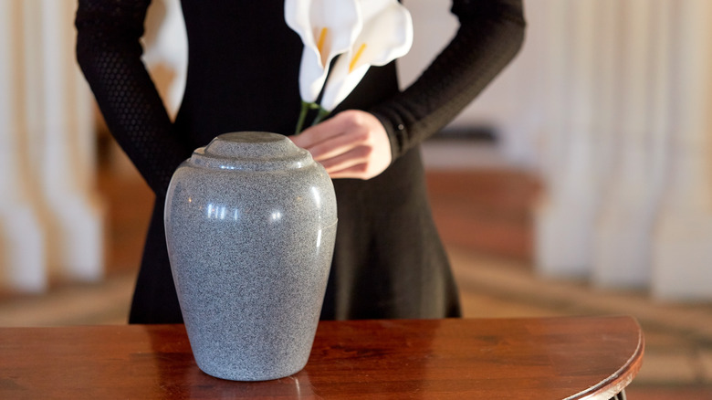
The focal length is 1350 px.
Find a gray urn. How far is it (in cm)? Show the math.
Pixel: (250, 253)
Opposite edges: (250, 132), (252, 379)
Size in the image = √((252 − 250)² + (379 − 132)²) = 247 px
Actual size ≈ 25.5 cm
Distance = focal length × actual size ÷ size in the image = 1350 × 25.5 ÷ 247 = 139.4 cm
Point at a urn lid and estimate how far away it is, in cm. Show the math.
Pixel: (251, 152)
Opposite edges: (193, 152), (310, 154)
Size in the image = √((310 − 193)² + (154 − 152)²) = 117 px
Actual size ≈ 12.3 cm
Distance = focal length × actual size ÷ size in the image = 1350 × 12.3 ÷ 117 = 141.9 cm
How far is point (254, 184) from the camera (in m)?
1.372
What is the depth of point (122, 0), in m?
1.758
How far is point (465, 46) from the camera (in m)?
1.834
